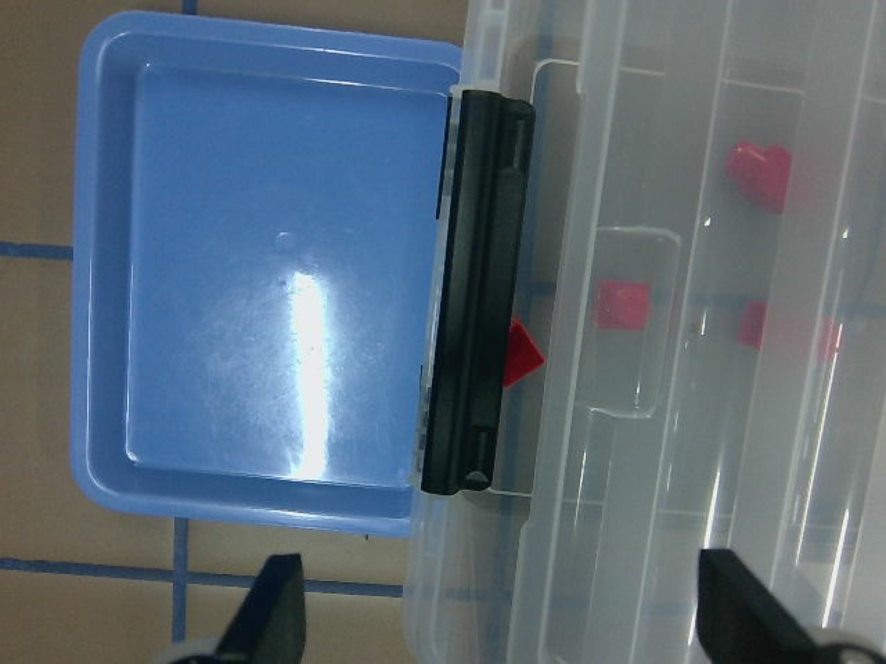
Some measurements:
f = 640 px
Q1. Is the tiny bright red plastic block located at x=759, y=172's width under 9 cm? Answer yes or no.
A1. Yes.

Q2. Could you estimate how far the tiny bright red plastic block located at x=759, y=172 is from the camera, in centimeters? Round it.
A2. 43 cm.

